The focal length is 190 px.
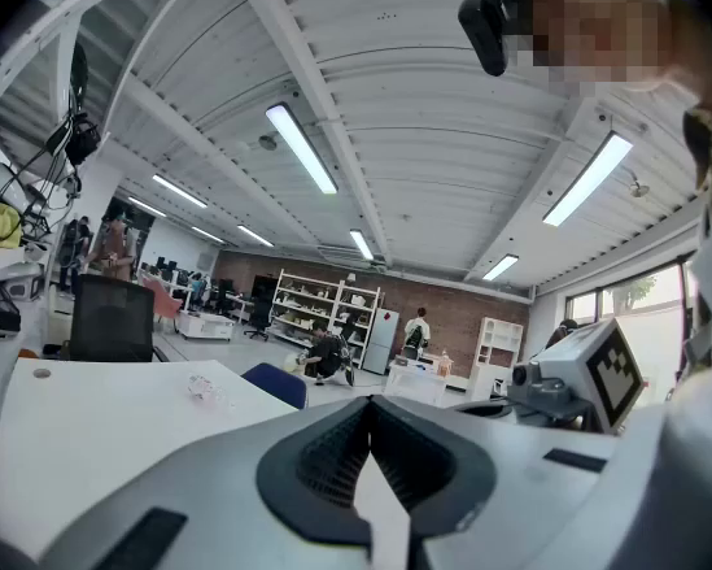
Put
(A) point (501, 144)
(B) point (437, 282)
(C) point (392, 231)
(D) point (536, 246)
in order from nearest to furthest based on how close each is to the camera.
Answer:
(A) point (501, 144) → (D) point (536, 246) → (C) point (392, 231) → (B) point (437, 282)

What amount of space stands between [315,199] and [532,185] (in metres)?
3.053

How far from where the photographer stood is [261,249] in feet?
17.429

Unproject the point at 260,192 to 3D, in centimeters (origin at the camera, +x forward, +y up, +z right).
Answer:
(320.6, 166.7, -171.6)

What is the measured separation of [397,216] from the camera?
3122 mm

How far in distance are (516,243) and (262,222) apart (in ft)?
17.982

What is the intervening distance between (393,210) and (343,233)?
1601mm

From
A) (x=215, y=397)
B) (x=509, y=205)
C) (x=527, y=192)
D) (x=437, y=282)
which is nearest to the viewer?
(x=215, y=397)

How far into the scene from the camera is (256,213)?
4264mm

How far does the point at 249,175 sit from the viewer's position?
2.885 meters

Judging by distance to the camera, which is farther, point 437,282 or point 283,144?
point 437,282

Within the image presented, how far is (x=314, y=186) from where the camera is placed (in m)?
2.881

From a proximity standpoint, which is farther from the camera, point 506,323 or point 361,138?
point 506,323

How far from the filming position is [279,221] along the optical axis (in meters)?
4.412

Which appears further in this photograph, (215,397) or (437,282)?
(437,282)

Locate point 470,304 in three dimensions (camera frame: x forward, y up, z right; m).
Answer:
(4.427, -0.454, 2.835)

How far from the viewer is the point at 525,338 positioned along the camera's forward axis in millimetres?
3842

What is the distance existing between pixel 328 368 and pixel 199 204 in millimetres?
4034

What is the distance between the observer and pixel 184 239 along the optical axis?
429.6 centimetres

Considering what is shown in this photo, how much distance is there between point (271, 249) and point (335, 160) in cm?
376.3

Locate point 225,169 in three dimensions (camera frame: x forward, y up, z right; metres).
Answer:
(2.505, 1.794, -2.000)

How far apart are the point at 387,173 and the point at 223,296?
513.2cm

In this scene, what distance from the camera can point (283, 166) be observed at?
2.546m
